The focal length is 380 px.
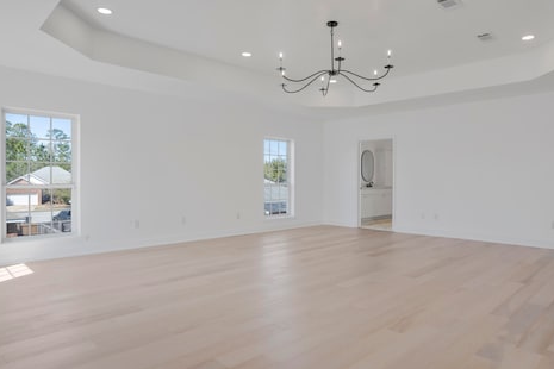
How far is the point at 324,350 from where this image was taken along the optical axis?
94.3 inches

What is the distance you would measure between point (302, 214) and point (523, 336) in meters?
6.26

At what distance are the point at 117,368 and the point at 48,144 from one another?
440cm

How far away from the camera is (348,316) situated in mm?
2981

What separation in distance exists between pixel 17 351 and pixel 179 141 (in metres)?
4.56

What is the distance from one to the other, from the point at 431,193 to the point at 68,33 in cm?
619

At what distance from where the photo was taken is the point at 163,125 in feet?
21.6

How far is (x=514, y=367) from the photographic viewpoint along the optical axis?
2084mm

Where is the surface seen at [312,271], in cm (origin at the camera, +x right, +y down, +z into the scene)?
(43, 103, 446)

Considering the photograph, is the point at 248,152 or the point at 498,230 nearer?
the point at 498,230

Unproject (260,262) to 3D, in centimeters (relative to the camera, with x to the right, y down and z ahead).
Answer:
(-20, 103, 504)

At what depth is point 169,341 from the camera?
263cm

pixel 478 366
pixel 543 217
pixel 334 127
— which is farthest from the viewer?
pixel 334 127

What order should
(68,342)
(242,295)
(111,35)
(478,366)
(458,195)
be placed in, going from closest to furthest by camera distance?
1. (478,366)
2. (68,342)
3. (242,295)
4. (111,35)
5. (458,195)

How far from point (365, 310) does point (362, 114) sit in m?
5.65

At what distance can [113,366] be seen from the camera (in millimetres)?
2310

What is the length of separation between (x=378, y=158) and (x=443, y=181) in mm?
3595

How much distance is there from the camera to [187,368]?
88.0 inches

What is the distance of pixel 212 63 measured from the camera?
589cm

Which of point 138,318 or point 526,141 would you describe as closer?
point 138,318

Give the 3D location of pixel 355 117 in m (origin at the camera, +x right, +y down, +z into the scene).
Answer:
(1.76, -1.49, 8.35)

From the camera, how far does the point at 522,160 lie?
5961 millimetres

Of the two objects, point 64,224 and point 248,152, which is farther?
point 248,152
